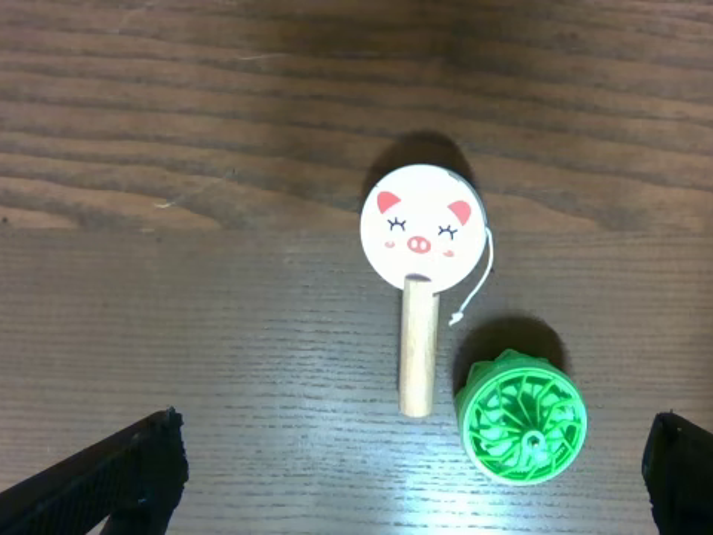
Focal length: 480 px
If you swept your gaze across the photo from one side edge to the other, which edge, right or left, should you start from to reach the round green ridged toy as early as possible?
right
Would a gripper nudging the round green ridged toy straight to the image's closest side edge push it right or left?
right
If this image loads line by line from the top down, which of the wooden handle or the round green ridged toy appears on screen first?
the wooden handle
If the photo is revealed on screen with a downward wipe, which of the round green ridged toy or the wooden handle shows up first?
the wooden handle
